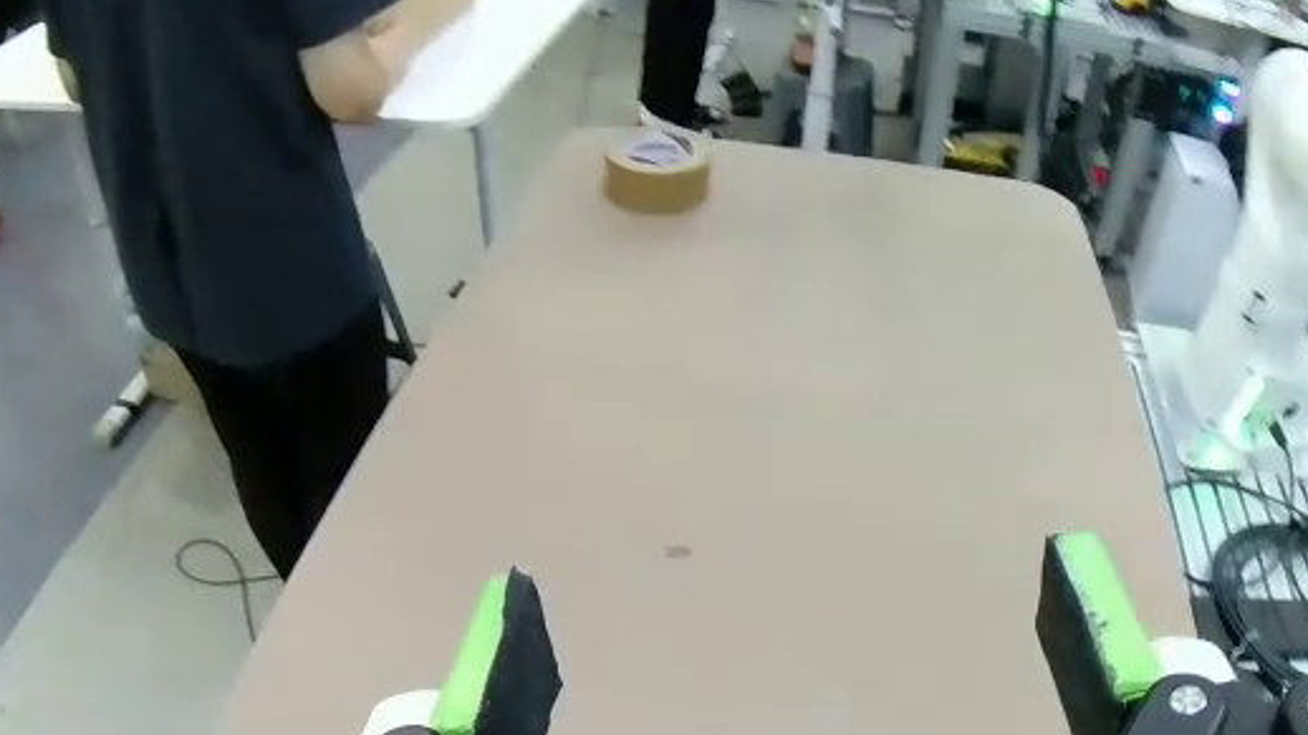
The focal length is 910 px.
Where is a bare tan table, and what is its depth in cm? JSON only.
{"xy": [758, 425], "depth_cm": 67.7}
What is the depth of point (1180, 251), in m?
2.086
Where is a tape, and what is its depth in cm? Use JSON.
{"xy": [662, 175], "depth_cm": 88.0}
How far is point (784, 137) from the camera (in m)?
2.608
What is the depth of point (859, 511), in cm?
61.5
